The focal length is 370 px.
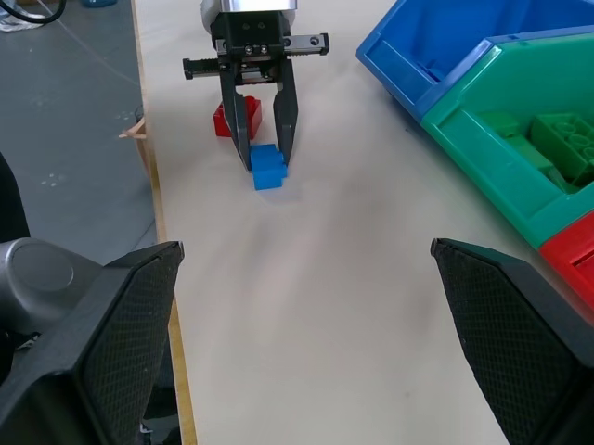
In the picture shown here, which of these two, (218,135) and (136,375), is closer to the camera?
(136,375)

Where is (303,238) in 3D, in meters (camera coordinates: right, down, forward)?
(0.007, 0.011, 0.230)

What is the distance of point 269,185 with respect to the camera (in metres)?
0.254

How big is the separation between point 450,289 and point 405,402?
3.61 inches

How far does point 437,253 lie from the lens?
10.3cm

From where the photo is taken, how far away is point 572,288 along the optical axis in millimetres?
195

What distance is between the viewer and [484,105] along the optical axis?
0.829ft

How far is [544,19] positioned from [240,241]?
0.330 m

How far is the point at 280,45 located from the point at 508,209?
17.9 cm

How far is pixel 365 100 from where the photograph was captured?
0.334 m

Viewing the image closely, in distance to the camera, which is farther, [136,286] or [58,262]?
[58,262]

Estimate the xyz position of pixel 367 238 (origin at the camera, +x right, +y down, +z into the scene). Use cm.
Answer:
(4.6, 1.1, 22.8)

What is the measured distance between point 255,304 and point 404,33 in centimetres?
27.0

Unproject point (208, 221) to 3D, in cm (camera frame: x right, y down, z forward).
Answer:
(-5.5, 0.0, 23.9)

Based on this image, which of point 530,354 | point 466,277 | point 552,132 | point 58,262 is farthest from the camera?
point 58,262

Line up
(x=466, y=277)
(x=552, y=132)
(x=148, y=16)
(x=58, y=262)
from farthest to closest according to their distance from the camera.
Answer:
(x=148, y=16) → (x=58, y=262) → (x=552, y=132) → (x=466, y=277)

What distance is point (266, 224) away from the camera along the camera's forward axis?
9.33 inches

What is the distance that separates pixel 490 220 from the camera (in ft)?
0.768

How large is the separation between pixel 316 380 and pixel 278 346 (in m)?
0.025

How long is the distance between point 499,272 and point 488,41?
221 mm

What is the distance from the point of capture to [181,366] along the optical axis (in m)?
0.177

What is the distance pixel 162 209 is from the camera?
24.3 centimetres

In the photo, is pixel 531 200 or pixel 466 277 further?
pixel 531 200
